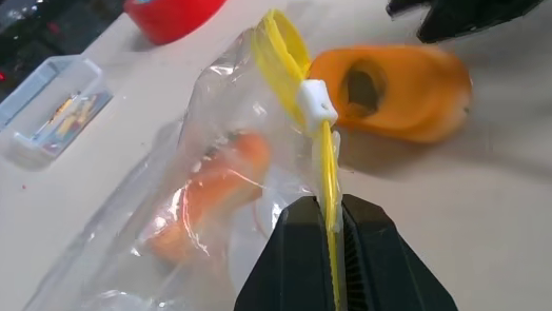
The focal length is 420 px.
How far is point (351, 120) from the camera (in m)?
0.189
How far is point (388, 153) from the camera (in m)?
0.188
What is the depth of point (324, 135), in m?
0.097
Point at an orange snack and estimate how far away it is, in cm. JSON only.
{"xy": [399, 92], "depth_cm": 16.7}
